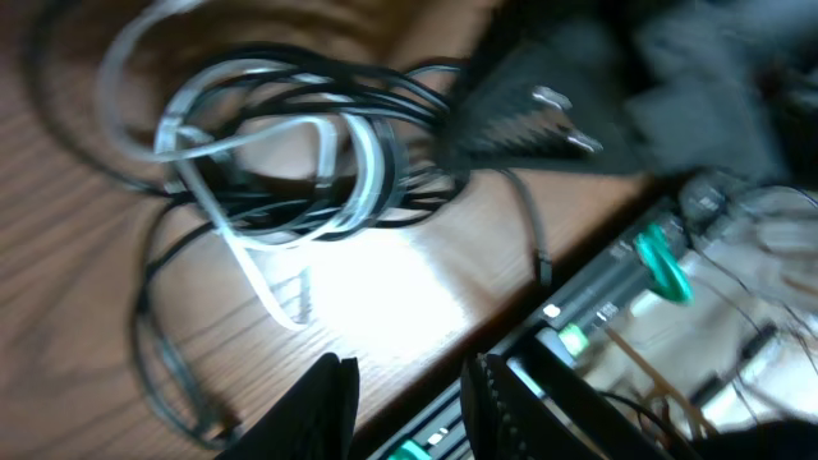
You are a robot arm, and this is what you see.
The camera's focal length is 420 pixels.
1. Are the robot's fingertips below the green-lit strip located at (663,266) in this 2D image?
yes
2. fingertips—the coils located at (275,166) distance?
0.156 meters
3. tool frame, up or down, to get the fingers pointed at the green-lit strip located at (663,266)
down
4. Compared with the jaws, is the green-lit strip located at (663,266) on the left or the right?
right
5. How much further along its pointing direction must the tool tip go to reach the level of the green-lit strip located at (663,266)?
0.192 meters
